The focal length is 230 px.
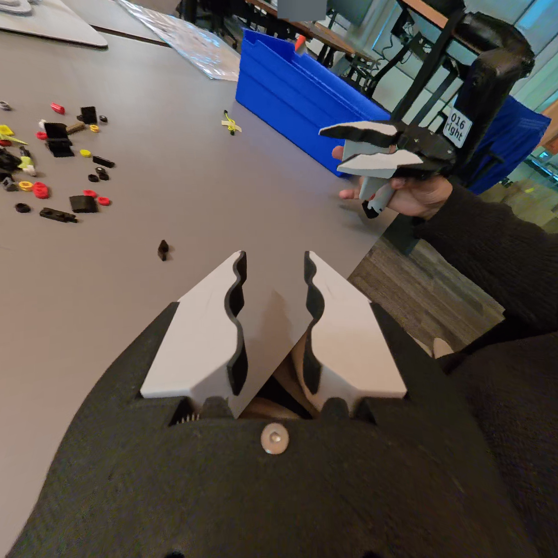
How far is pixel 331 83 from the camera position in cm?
54.4

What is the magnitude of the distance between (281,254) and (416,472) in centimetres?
23.5

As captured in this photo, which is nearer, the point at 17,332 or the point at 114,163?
the point at 17,332

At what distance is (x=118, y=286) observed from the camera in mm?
175

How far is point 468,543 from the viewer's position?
0.124 feet

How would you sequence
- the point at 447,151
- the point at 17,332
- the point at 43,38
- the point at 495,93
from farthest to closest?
the point at 43,38 > the point at 447,151 > the point at 495,93 > the point at 17,332

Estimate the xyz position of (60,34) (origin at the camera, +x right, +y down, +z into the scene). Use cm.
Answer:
(-30.9, -34.5, 33.1)

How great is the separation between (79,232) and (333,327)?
21.2 centimetres

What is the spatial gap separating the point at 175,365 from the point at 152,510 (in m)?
0.03

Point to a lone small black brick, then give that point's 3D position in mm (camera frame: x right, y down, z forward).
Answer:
(163, 250), at (-100, -25, 203)

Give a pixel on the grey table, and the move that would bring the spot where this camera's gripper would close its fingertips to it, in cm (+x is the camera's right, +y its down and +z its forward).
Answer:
(187, 169), offset (-11.2, -12.0, 13.4)

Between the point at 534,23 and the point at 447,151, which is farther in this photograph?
the point at 534,23

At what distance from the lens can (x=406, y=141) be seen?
0.960 ft

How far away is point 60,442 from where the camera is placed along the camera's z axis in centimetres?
11.8

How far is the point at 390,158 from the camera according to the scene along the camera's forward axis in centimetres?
25.8

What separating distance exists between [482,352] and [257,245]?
0.909ft

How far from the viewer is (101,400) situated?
0.06 m

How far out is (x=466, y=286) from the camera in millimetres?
2101

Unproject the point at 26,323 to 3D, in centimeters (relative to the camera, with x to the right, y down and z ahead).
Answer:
(-15.1, 2.6, 14.0)
